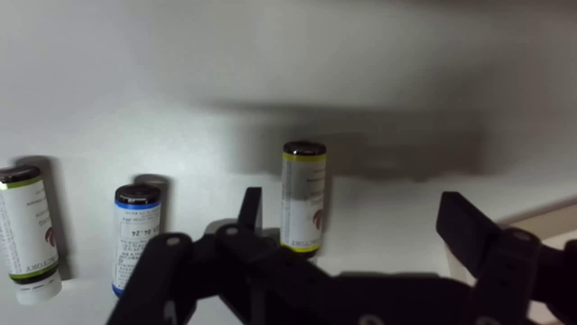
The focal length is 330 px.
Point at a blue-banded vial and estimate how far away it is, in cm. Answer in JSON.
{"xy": [136, 230], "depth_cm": 18.1}
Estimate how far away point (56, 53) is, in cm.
17.5
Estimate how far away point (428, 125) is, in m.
0.190
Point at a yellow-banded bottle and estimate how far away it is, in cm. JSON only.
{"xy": [303, 199], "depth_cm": 17.4}
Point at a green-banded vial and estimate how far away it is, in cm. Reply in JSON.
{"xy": [27, 225], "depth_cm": 18.1}
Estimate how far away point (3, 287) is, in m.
0.212
